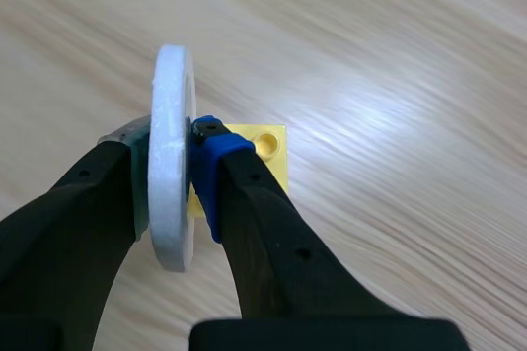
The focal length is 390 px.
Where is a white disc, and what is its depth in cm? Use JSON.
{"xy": [173, 85], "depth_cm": 10.4}
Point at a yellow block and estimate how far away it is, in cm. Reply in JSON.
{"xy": [266, 136], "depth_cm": 14.3}
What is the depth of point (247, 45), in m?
0.221
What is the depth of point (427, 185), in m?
0.205
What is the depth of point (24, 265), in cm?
6.2
